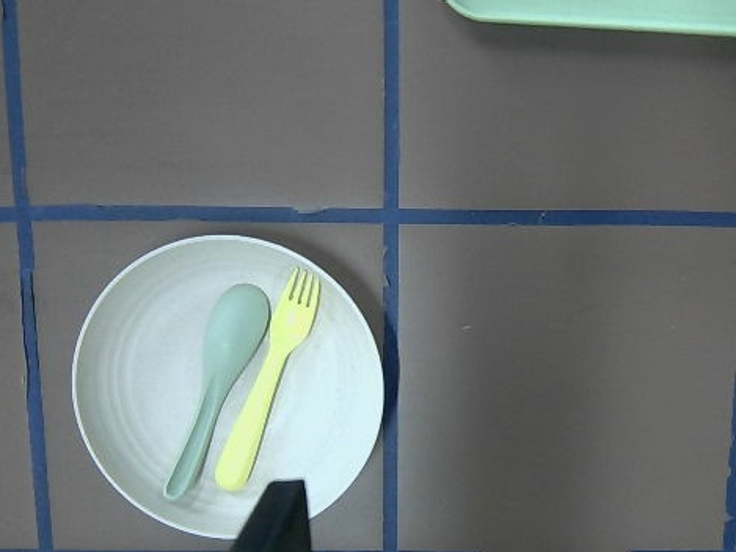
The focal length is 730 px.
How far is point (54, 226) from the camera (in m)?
0.474
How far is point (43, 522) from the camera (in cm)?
50.4
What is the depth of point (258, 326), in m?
0.484
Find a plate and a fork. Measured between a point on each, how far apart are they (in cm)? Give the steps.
Plate: pixel (138, 353), depth ≈ 48.7 cm
Fork: pixel (295, 311), depth ≈ 47.6 cm
Difference across the image ≈ 11.0 cm
Depth difference = 48.7 - 47.6 = 1.1 cm
Distance = sqrt(difference across the image^2 + depth difference^2) = sqrt(11.0^2 + 1.1^2) = 11.1 cm
